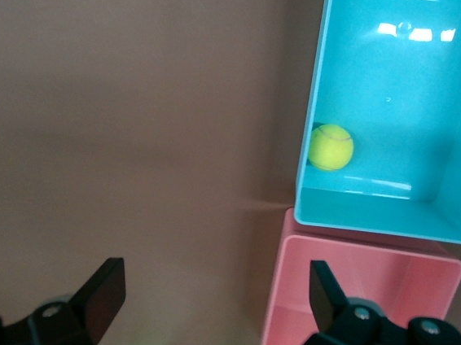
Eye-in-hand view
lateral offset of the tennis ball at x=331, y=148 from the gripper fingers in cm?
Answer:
right: 13.7 centimetres
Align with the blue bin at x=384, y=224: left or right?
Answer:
right
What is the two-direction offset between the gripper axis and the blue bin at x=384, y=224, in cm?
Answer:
right: 20.9 centimetres, then down: 6.9 centimetres
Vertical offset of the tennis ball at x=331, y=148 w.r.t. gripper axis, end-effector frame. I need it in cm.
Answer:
up: 3.4 centimetres
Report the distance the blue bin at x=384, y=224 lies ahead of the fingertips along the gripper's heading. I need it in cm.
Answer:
25.5 centimetres
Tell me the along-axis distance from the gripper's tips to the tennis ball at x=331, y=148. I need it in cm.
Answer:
27.1 centimetres
